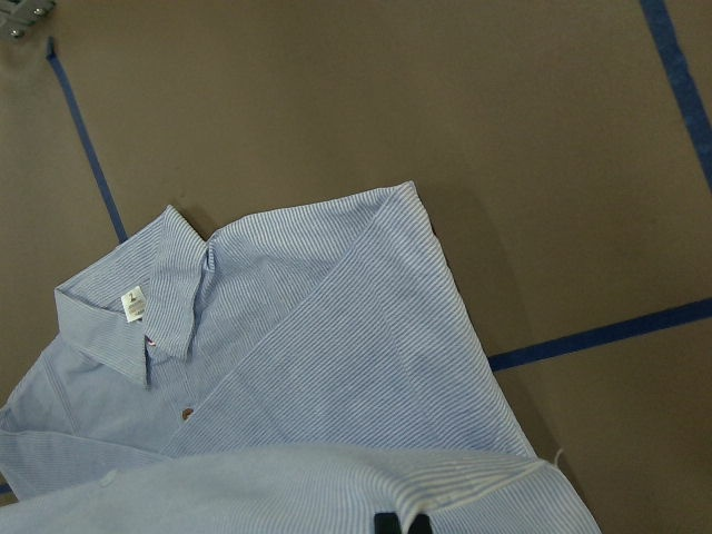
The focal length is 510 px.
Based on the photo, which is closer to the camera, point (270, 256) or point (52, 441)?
point (270, 256)

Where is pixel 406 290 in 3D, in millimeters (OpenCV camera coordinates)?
(31, 16, 321)

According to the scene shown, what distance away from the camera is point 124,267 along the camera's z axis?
0.420m

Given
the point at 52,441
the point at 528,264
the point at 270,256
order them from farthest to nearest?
the point at 52,441 → the point at 270,256 → the point at 528,264

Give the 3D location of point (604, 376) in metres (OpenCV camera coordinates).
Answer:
(0.140, 0.063, 0.292)

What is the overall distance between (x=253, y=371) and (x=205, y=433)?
0.247 feet

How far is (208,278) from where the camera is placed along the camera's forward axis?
0.388 metres

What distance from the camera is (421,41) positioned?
305mm

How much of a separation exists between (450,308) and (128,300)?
0.888ft

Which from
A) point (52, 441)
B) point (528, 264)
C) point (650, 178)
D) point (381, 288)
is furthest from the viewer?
point (52, 441)

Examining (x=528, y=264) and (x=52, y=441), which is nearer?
(x=528, y=264)

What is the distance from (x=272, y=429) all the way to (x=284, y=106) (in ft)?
0.764

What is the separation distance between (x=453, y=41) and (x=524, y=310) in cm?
16.3

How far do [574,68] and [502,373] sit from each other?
0.178 m

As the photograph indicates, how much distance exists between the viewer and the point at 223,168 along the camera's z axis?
1.220ft

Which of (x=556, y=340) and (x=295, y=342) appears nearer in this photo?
(x=556, y=340)

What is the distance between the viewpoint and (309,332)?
35.8 centimetres

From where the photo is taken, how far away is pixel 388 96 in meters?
0.316

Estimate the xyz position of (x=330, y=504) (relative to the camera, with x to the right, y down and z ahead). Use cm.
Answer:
(-1.1, 9.9, 21.3)

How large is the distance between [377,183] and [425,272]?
65 mm

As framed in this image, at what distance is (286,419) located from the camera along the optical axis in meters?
0.376

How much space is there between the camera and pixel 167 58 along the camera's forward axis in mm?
377

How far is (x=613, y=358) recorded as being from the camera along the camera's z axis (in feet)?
0.947
